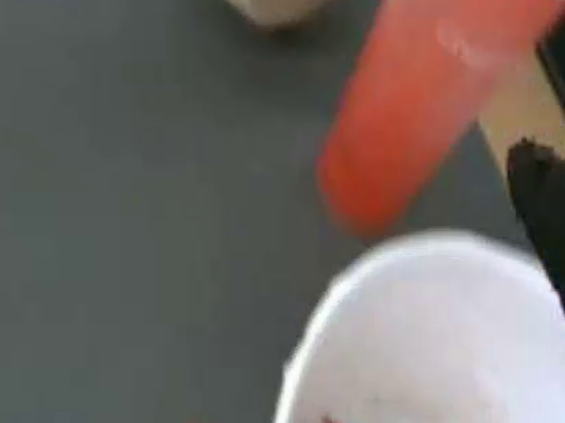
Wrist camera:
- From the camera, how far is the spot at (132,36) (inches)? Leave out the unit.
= 17
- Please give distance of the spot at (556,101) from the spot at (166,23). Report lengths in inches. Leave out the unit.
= 13
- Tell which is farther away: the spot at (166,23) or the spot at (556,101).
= spot at (556,101)
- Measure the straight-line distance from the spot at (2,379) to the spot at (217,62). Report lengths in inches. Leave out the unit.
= 9
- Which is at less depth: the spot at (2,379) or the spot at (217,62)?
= spot at (2,379)
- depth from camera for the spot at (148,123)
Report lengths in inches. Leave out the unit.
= 16
